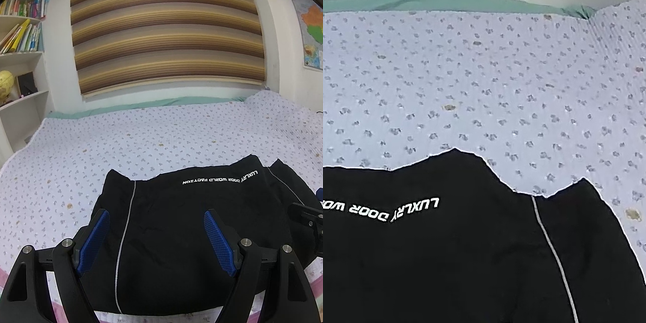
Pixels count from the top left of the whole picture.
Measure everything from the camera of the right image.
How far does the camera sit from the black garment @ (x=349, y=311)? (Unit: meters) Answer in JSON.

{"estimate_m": 0.21}

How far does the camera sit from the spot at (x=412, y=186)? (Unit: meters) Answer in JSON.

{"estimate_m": 0.30}

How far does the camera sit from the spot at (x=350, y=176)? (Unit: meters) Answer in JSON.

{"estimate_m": 0.31}

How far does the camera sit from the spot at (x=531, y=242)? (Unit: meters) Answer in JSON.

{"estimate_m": 0.27}

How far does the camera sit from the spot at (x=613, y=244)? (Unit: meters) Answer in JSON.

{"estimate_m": 0.27}

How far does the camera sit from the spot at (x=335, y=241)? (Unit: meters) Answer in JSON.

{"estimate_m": 0.25}

